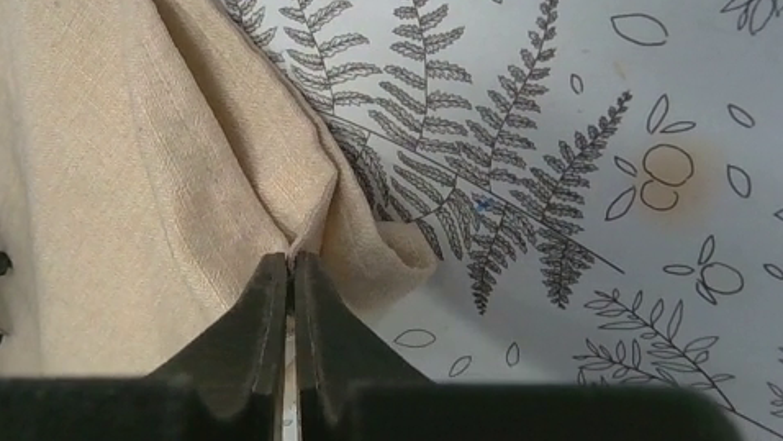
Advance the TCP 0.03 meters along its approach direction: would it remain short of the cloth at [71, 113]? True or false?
True.
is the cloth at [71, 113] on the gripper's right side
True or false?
False.
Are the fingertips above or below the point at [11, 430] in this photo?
Above.
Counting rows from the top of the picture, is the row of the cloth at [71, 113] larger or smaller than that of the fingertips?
Smaller.
